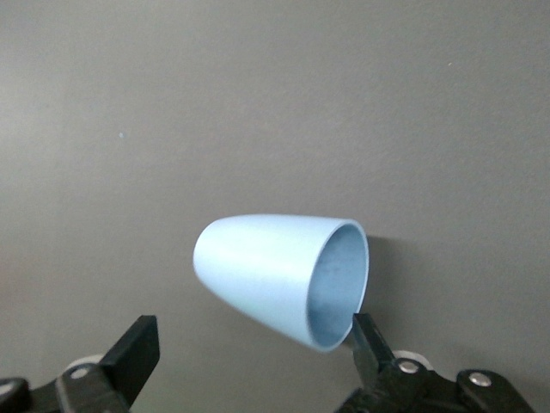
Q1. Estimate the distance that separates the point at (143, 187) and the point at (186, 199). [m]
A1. 0.066 m

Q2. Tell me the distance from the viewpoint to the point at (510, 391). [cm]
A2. 9.2 cm

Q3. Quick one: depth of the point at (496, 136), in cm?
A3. 19.7 cm

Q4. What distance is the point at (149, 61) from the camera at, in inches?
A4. 14.5 in

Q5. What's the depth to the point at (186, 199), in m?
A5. 0.326 m

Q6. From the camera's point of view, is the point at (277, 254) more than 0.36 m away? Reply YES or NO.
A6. NO

